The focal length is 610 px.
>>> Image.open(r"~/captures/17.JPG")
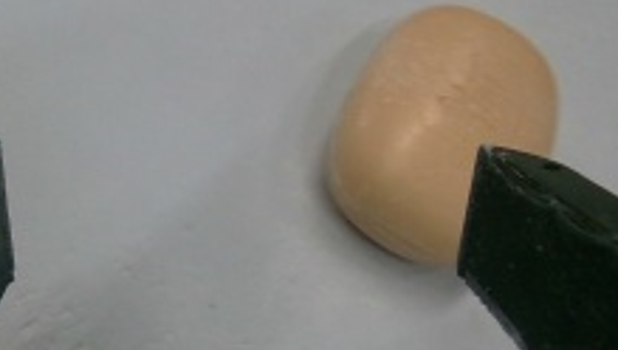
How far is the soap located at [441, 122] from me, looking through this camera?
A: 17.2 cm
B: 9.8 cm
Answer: A
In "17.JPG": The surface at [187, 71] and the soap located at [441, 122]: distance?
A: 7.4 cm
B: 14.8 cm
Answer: A
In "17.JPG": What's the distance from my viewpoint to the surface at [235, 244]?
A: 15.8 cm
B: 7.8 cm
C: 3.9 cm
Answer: A
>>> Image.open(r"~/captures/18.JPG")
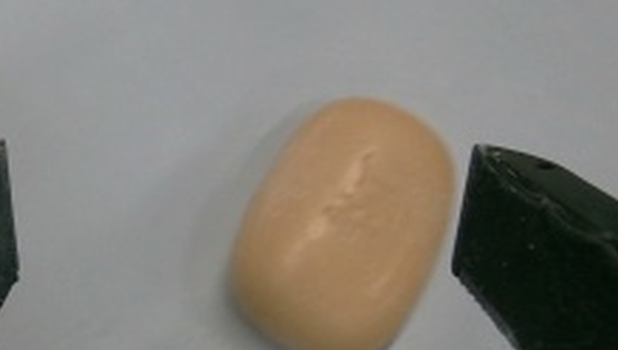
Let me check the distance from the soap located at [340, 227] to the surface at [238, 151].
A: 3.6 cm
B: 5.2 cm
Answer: B
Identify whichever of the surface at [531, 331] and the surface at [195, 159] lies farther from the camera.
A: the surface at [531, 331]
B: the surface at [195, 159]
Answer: B
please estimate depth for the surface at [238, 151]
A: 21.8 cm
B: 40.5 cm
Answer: A
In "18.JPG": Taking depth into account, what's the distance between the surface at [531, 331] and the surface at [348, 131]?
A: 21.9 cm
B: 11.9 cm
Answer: B
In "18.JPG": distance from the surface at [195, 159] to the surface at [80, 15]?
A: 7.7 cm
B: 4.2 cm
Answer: A
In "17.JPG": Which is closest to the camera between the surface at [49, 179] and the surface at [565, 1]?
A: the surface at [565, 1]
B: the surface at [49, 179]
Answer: B
